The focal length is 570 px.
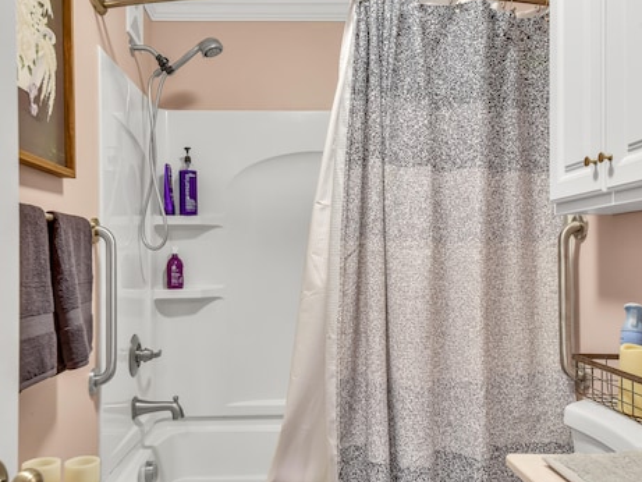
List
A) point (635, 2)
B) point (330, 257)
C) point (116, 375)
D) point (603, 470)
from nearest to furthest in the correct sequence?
point (603, 470)
point (635, 2)
point (330, 257)
point (116, 375)

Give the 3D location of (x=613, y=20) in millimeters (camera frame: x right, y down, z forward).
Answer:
(653, -494, 1316)

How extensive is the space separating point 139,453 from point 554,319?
5.69ft

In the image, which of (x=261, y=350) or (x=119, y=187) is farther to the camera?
(x=261, y=350)

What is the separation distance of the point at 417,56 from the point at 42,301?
1.31 metres

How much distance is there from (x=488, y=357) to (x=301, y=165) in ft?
5.02

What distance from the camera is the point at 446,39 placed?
73.2 inches

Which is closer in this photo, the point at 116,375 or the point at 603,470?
the point at 603,470

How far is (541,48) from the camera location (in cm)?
192

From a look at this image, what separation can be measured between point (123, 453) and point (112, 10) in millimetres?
1734

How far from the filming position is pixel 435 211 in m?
1.84

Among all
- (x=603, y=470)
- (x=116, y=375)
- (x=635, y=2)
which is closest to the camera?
(x=603, y=470)

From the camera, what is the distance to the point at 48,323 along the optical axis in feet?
4.24

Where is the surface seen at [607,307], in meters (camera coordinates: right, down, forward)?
(0.87, 0.20, 1.77)

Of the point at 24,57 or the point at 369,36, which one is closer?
the point at 24,57

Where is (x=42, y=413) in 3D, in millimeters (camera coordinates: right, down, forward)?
(-754, 465, 1480)

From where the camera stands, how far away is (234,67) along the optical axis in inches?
115

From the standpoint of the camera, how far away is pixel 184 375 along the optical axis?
2.86 meters

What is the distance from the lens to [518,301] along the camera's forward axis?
189 cm

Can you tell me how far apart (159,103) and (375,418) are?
1963mm

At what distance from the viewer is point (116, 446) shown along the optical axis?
2086 mm

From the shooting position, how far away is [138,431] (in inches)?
94.8

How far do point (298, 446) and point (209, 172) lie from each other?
1579 mm
